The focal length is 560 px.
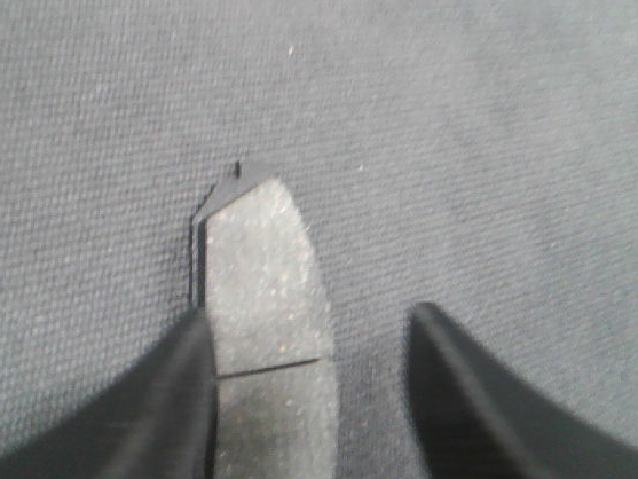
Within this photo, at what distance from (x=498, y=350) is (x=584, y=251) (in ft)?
0.45

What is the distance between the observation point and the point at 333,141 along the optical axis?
6.86 inches

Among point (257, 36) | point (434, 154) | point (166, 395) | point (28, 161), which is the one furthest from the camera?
point (434, 154)

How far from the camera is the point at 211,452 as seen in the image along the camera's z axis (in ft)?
0.46

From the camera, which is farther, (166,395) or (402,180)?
(402,180)

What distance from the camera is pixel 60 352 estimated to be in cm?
13.8

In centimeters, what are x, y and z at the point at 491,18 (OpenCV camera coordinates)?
(6.4, -8.2, 20.6)

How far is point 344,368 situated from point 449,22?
4.93 inches

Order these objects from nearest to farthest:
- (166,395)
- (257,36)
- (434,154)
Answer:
(166,395) → (257,36) → (434,154)

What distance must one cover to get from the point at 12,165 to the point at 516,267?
159 millimetres

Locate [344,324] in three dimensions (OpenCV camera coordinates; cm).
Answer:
(0.8, 2.6, 17.1)

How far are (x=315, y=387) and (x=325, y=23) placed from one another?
11.1 cm

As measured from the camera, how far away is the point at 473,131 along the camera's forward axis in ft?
0.65

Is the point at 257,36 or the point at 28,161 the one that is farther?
the point at 257,36

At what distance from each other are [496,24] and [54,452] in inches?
7.84

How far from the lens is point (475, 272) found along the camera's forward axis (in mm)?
192

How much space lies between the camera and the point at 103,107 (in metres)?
0.15

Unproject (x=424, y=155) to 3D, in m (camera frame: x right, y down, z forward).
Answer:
(0.035, -0.028, 0.188)

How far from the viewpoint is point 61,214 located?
0.459ft

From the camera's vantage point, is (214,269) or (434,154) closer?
(214,269)

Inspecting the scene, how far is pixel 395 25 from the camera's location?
18.8 cm

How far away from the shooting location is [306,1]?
0.571ft
